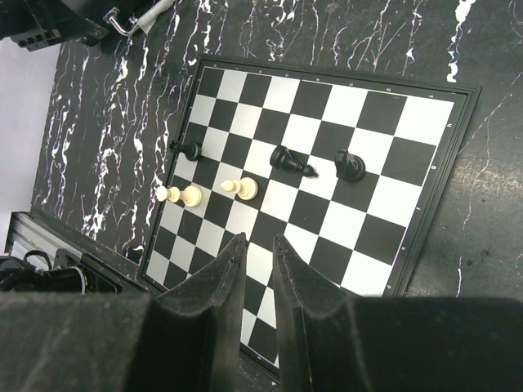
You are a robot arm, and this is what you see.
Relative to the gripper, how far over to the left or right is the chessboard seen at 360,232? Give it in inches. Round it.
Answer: 4in to the right.
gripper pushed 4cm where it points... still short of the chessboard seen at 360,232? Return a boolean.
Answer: True
